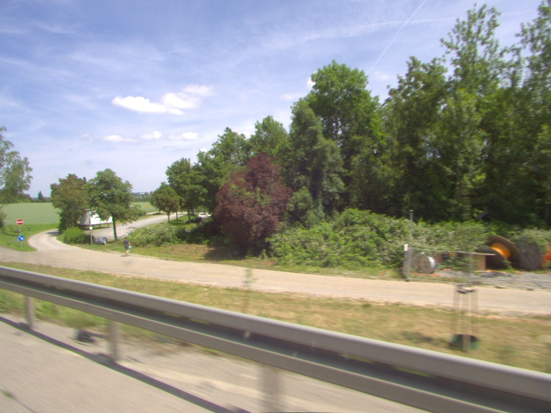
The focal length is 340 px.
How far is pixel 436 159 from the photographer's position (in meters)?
28.4

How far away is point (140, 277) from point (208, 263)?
20.5 ft

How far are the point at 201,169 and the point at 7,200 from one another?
34.8m

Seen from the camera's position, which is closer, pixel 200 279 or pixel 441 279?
pixel 441 279

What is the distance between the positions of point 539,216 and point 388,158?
797 inches

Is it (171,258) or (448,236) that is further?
(171,258)

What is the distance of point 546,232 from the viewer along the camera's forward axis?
23.1 meters

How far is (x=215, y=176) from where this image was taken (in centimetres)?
3825

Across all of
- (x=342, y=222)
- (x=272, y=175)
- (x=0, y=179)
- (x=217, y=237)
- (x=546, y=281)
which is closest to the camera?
(x=546, y=281)

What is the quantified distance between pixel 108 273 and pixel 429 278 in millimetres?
21621

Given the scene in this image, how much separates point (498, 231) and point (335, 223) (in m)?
12.8

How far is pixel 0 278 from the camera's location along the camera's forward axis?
4983 mm

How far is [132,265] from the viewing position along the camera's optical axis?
27441 mm

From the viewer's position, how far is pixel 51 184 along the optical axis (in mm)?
60218

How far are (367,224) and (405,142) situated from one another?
9.29 m

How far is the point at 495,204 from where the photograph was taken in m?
28.1

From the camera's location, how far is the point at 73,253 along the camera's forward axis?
3547 centimetres

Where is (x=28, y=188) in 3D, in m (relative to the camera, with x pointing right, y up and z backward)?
(-39.38, 2.83, -56.78)

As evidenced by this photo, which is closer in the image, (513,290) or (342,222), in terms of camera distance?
(513,290)

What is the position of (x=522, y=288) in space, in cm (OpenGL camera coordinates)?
(1358, -435, -1772)

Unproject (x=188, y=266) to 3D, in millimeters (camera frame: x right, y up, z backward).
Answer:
(-6704, -4503, -26552)

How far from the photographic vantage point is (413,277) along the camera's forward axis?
820 inches

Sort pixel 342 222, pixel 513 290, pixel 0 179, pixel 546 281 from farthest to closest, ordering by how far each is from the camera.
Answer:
1. pixel 0 179
2. pixel 342 222
3. pixel 546 281
4. pixel 513 290
